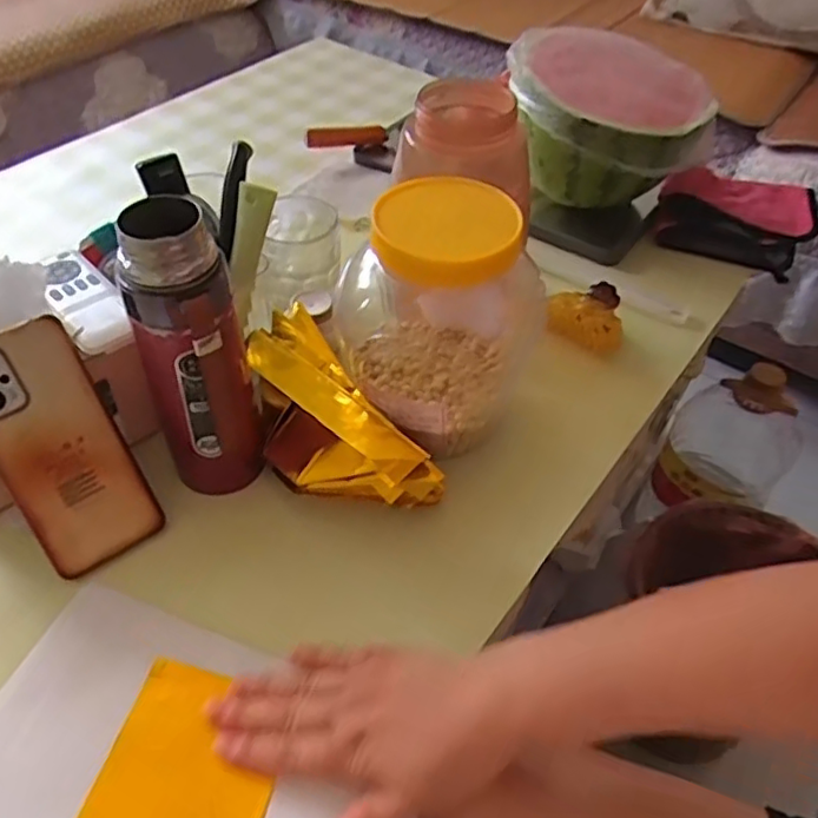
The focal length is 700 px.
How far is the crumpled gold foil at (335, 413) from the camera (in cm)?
53.3
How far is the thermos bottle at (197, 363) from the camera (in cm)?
46.4
